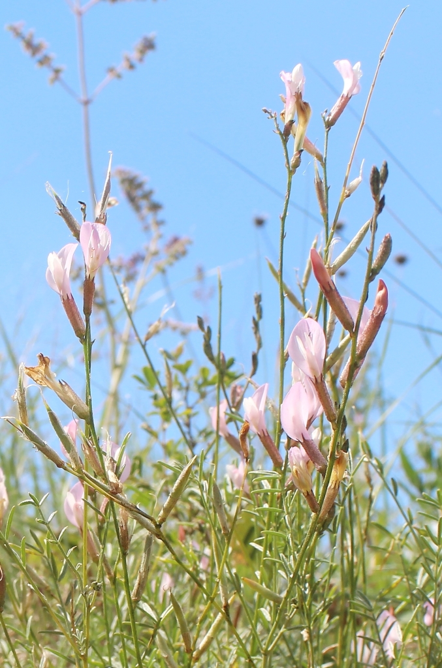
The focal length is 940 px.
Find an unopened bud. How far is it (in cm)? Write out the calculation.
Pixel: (368, 332)
Endpoints: (343, 387), (386, 285)
Span in the image = √((386 - 343)² + (387 - 285)²) = 111 px
Actual span ≈ 2.5 cm
Distance from the camera = focal length · actual span / span in the image = 940 · 2.5 / 111 = 21.2 cm
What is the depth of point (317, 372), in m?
0.22
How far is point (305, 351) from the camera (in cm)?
21.9
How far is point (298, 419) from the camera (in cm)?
22.4
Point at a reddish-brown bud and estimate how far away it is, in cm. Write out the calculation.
Pixel: (330, 291)
Endpoints: (310, 250), (351, 331)
Span in the image = √((351 - 310)² + (331 - 250)²) = 91 px
Actual span ≈ 2.0 cm
Distance from the camera = focal length · actual span / span in the image = 940 · 2.0 / 91 = 20.7 cm
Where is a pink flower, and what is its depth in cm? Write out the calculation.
Pixel: (347, 89)
Endpoints: (330, 127), (356, 62)
Span in the image = √((356 - 330)² + (127 - 62)²) = 70 px
Actual span ≈ 1.9 cm
Distance from the camera = focal length · actual span / span in the image = 940 · 1.9 / 70 = 25.5 cm
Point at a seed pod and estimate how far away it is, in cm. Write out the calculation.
Pixel: (64, 440)
Endpoints: (44, 398), (81, 470)
Span in the image = √((81 - 44)² + (470 - 398)²) = 81 px
Actual span ≈ 1.8 cm
Distance from the camera = focal length · actual span / span in the image = 940 · 1.8 / 81 = 20.9 cm
